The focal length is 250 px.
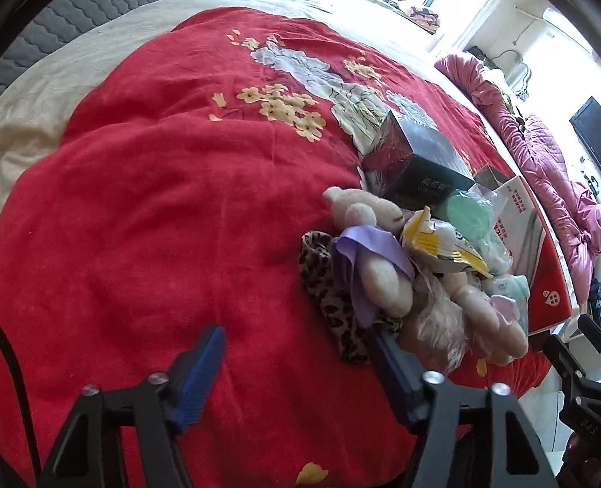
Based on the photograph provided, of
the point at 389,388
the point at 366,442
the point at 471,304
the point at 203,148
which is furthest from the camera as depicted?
the point at 203,148

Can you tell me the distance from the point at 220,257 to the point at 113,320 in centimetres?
7.0

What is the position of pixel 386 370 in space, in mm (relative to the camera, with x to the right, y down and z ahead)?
(33, 47, 82)

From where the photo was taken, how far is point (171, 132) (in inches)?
5.90

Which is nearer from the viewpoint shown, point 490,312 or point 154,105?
point 490,312

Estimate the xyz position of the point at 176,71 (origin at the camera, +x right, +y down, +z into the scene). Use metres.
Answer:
(-0.129, -0.187, 0.198)

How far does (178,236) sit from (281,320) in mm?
74

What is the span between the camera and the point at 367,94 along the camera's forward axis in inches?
12.37

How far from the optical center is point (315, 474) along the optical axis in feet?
0.290

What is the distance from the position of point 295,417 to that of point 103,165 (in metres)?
0.191

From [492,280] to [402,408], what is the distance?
0.172 m

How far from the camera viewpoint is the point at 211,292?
12.4 centimetres

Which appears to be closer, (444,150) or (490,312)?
(490,312)

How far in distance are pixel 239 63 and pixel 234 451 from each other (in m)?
0.369

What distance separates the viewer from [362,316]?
11.5 cm

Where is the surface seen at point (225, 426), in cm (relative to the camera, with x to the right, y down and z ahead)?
(-3.4, 8.2, 8.9)

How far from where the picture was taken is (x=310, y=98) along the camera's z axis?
25.7 centimetres

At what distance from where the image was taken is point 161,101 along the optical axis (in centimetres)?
17.8

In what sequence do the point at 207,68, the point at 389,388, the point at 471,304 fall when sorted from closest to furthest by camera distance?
the point at 389,388, the point at 471,304, the point at 207,68

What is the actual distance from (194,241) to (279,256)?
51 mm

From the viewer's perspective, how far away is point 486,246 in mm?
170

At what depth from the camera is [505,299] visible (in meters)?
0.123

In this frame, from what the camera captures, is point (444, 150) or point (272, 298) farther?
point (444, 150)
